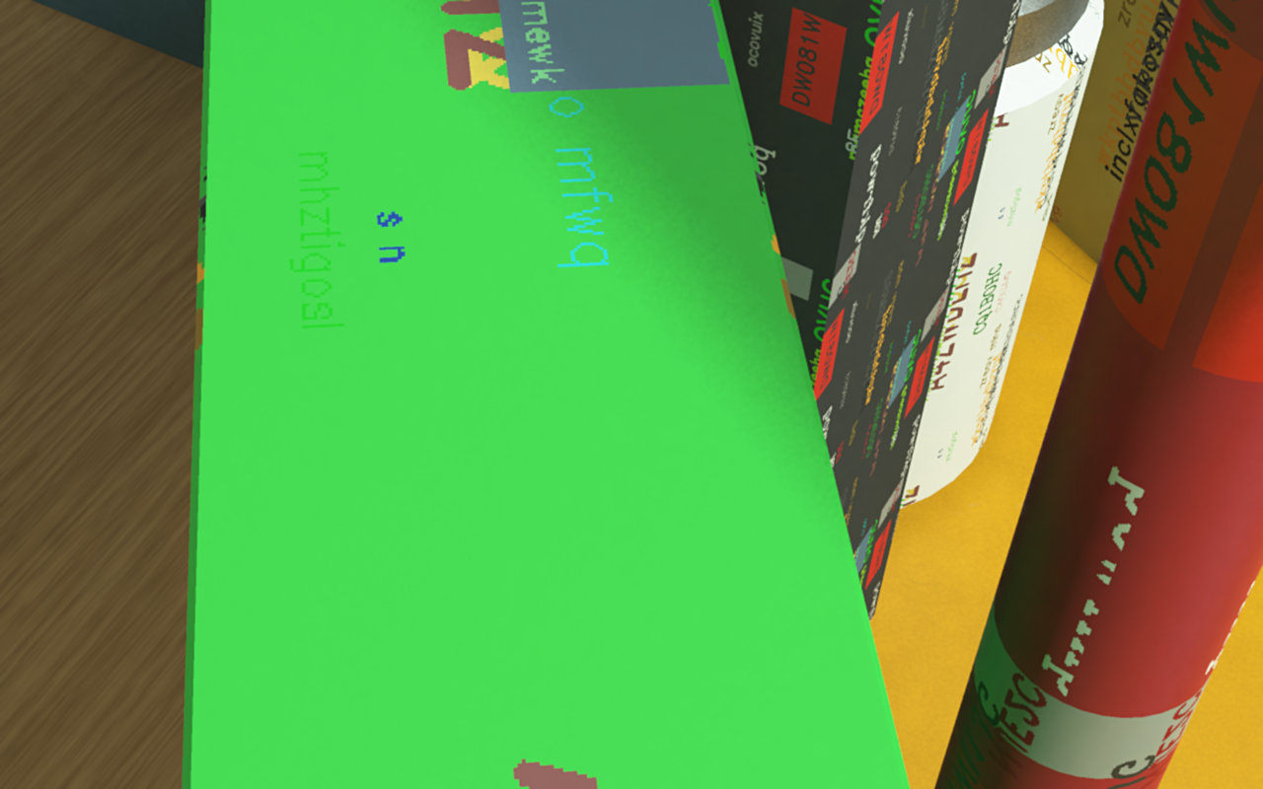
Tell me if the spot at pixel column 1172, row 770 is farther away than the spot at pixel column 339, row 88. yes
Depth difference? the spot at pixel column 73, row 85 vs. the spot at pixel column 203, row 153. By about 162.9 cm.
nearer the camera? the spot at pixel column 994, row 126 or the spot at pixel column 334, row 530 Going with the spot at pixel column 334, row 530.
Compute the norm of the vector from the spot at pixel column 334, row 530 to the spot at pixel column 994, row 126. Straight line: 19.8 cm.
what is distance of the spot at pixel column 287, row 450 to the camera 18.3 cm or so.
